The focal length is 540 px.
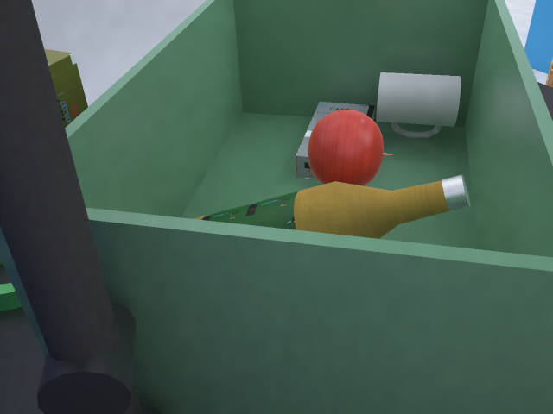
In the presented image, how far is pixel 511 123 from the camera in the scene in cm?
53.5

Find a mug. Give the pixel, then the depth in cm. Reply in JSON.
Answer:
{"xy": [418, 101], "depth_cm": 77.8}

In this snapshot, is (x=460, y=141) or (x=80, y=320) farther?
(x=460, y=141)

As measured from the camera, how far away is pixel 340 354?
38.2 centimetres

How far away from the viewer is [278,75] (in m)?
0.904

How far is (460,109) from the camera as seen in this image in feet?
2.855

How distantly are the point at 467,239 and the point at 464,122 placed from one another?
0.294m

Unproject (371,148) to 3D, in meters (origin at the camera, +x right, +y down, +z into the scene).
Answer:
(0.093, -0.057, 0.528)

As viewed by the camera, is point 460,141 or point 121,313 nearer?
point 121,313

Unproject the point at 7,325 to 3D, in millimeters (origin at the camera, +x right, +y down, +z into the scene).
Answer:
(-287, 127, 579)

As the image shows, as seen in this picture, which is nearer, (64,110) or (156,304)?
(156,304)

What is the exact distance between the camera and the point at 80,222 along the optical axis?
29.3cm

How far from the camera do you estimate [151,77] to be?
0.591 m

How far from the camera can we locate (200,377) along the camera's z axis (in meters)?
0.436

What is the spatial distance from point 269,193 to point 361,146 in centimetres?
25.2

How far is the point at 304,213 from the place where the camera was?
50.5cm

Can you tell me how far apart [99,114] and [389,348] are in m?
0.324

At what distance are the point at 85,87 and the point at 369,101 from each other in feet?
1.983
